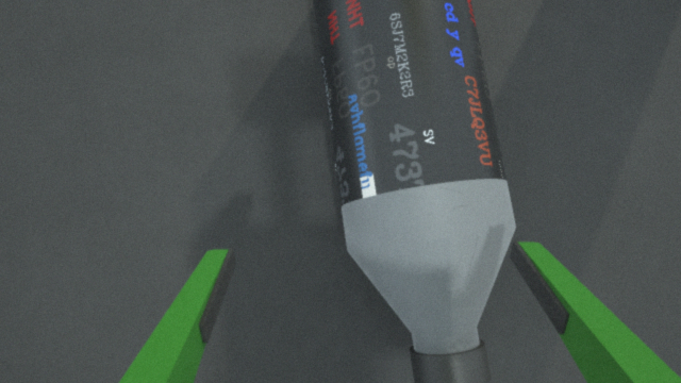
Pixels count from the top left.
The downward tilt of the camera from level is 82 degrees.
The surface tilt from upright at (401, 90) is 77 degrees.
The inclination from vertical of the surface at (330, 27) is 33 degrees.
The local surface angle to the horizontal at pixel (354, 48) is 37 degrees.
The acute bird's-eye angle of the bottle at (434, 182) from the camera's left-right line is 82 degrees.
